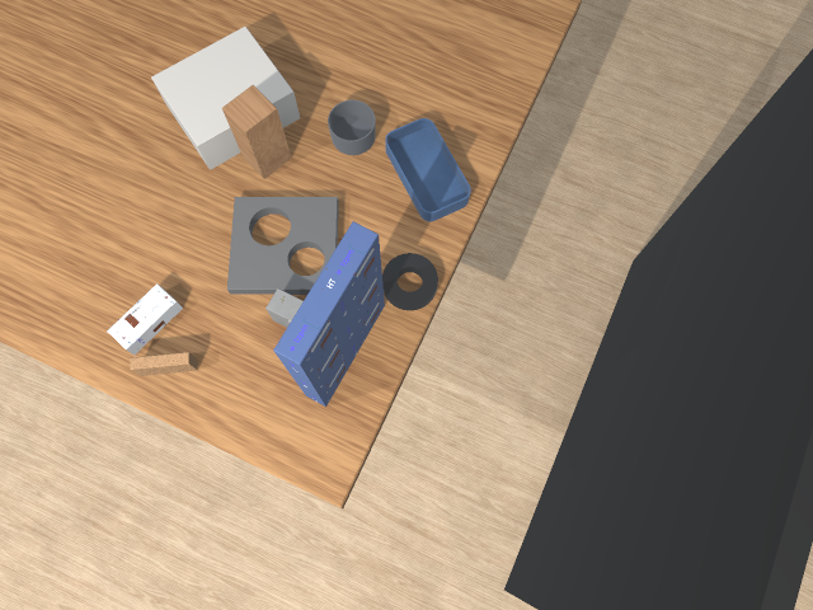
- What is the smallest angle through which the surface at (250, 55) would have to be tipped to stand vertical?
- About 90 degrees.
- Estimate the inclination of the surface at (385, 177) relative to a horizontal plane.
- About 0 degrees.
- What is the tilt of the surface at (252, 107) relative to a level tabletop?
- About 0 degrees.
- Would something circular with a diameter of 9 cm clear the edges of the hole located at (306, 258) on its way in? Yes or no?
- No.
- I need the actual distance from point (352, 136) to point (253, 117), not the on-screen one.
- About 16 cm.
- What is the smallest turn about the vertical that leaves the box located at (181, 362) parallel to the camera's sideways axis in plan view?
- About 6 degrees.
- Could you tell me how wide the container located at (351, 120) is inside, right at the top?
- About 6 cm.
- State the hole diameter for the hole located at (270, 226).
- About 5 cm.
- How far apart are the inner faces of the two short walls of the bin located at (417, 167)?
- About 12 cm.
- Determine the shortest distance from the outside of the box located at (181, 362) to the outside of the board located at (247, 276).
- About 9 cm.
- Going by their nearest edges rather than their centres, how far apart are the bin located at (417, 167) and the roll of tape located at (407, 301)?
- About 5 cm.
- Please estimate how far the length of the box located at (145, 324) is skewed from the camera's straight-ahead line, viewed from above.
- About 41 degrees.
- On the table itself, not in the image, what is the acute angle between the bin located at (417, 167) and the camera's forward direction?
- About 27 degrees.
